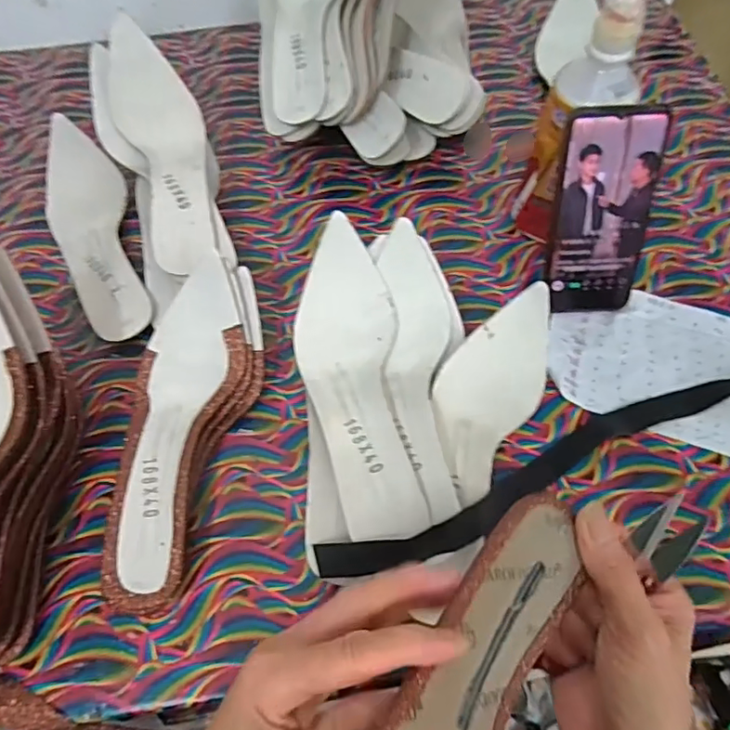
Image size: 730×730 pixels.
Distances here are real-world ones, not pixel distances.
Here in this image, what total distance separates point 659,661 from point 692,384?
26.8 centimetres

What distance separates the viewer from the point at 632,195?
1.418ft

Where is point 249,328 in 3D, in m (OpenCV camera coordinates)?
(-0.092, -0.029, 0.439)

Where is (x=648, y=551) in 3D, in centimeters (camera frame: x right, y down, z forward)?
(15.2, 10.0, 29.5)

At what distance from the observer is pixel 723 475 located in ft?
1.38

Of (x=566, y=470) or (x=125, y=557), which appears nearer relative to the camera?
(x=125, y=557)

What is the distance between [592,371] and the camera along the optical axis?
462 millimetres

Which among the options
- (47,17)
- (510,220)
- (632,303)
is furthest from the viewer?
(47,17)

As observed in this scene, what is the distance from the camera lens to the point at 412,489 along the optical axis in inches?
14.35

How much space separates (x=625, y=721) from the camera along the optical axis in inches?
9.73

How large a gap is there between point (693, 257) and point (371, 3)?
0.40 metres

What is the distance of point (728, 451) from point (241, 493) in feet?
1.24

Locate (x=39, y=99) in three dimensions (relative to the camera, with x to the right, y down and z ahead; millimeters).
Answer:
(-401, -327, 679)

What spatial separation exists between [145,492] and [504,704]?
0.875ft

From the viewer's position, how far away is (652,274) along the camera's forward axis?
0.51m

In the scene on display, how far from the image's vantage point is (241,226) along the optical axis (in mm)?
549

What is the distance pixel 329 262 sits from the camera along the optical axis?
43.2 centimetres

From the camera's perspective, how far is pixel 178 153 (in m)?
0.52

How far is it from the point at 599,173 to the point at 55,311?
0.48 meters

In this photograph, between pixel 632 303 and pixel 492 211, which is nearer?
pixel 632 303

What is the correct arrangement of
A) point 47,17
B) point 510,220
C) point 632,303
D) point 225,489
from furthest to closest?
point 47,17
point 510,220
point 632,303
point 225,489

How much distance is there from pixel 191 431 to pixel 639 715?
321mm
